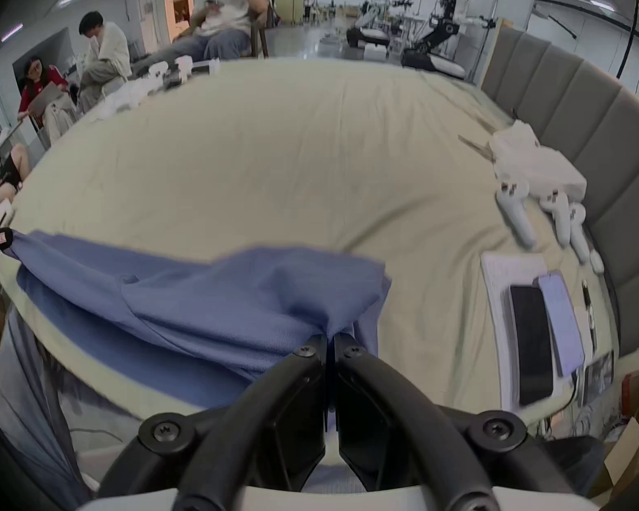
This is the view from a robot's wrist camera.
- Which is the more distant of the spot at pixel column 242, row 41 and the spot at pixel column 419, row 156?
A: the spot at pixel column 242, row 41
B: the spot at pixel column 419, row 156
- A
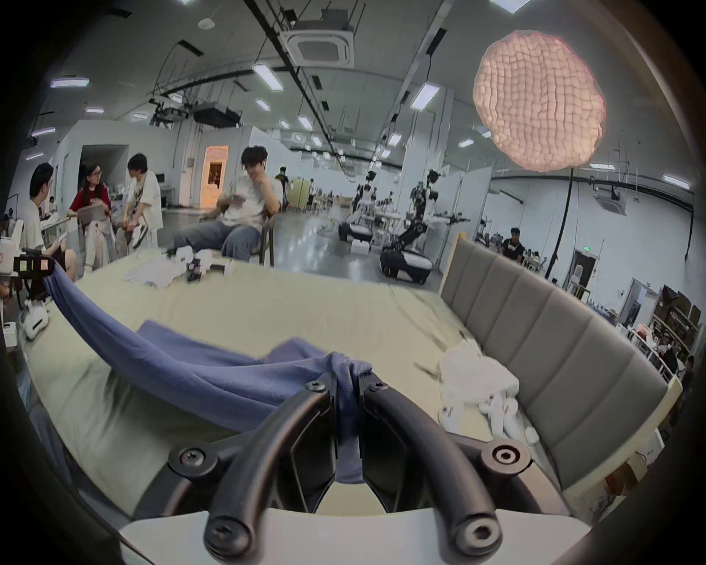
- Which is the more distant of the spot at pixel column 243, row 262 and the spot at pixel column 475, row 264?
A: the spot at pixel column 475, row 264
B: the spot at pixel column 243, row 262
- B
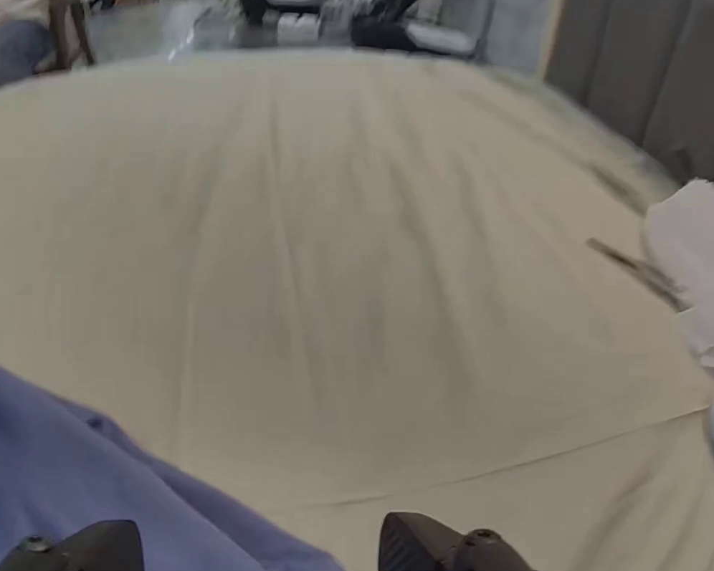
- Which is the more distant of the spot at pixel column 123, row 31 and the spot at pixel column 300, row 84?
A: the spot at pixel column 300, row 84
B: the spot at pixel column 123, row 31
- B
